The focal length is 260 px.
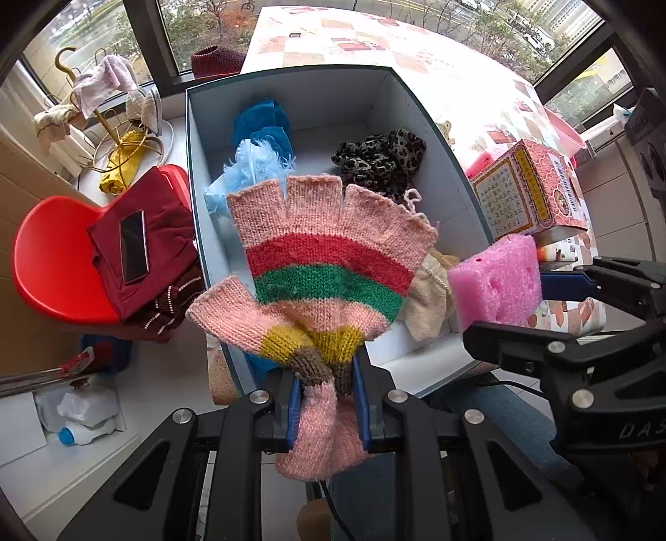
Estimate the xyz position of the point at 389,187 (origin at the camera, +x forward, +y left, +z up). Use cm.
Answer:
(24.2, -6.4, 9.8)

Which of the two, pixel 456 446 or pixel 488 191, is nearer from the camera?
pixel 456 446

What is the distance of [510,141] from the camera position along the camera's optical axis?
333mm

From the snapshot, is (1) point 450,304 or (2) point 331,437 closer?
(2) point 331,437

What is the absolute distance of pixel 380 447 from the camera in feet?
0.215

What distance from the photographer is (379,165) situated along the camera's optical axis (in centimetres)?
23.0

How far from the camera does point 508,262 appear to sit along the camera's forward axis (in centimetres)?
10.4

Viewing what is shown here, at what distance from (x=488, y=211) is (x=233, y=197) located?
215 millimetres

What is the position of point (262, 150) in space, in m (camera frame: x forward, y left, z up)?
(0.184, 0.052, 0.109)

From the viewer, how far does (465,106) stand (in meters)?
0.325

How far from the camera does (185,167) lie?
0.801 m

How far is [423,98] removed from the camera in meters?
0.309

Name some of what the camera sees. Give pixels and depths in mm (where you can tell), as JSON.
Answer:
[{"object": "open grey-white box", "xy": [386, 83], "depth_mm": 206}, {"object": "red chair", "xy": [54, 258]}, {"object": "pink knitted fingerless glove", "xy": [329, 254], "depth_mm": 110}]

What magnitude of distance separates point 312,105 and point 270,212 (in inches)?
7.74

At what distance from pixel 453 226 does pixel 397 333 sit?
0.377 ft

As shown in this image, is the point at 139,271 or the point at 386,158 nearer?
the point at 386,158

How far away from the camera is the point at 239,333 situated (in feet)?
0.322

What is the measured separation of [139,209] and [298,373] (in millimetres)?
586
